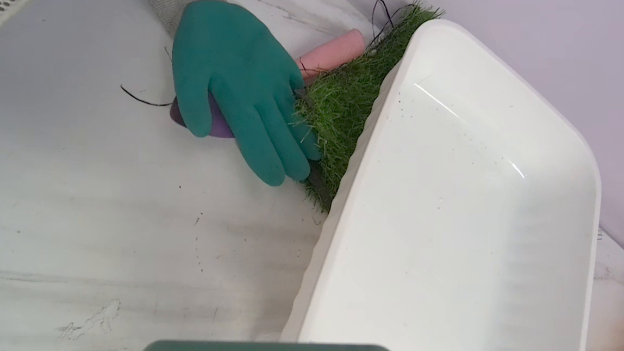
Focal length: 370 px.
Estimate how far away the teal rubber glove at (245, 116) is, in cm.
32.8
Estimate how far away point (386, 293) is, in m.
0.337
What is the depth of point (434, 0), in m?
0.415
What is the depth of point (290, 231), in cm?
34.1
